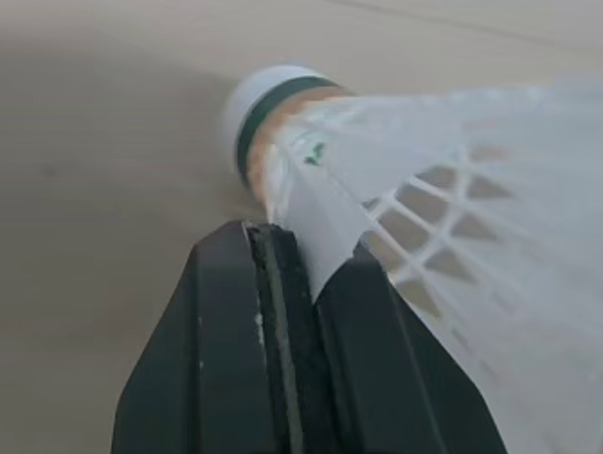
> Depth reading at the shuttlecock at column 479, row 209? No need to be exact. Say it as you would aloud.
twelve centimetres
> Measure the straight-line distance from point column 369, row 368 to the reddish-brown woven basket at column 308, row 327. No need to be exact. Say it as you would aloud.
reddish-brown woven basket not found
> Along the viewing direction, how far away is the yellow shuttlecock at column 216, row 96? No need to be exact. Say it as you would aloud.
no yellow shuttlecock in this image
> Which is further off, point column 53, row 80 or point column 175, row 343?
point column 53, row 80
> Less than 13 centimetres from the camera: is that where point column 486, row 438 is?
yes
